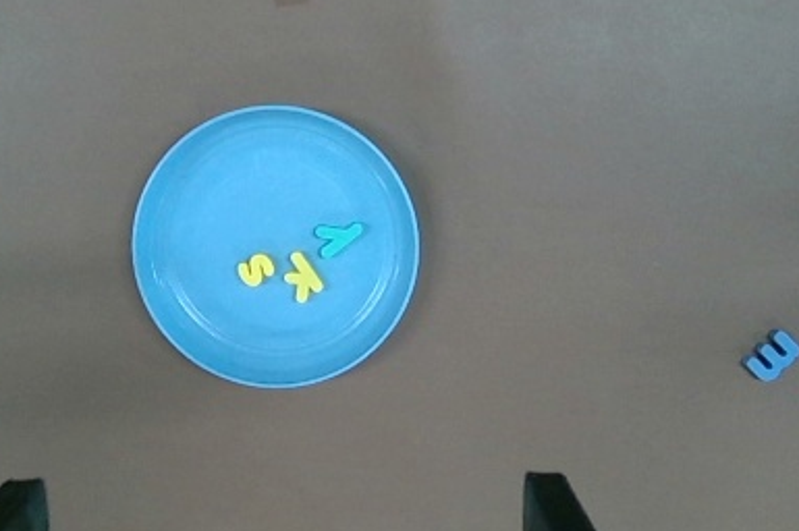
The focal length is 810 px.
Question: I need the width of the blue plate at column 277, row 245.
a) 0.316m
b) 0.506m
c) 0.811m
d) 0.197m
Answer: d

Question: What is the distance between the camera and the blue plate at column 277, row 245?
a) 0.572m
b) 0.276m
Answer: a

